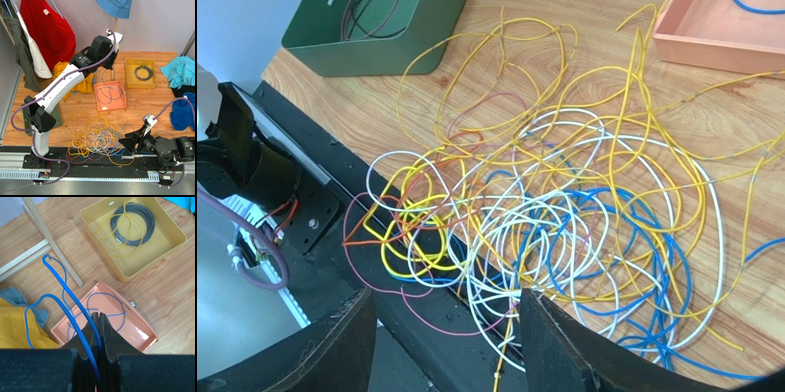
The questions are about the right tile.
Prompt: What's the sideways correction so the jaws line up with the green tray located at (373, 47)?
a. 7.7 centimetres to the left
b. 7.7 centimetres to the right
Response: a. 7.7 centimetres to the left

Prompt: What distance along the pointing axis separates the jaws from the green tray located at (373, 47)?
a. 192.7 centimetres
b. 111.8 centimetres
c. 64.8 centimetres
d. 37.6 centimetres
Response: d. 37.6 centimetres

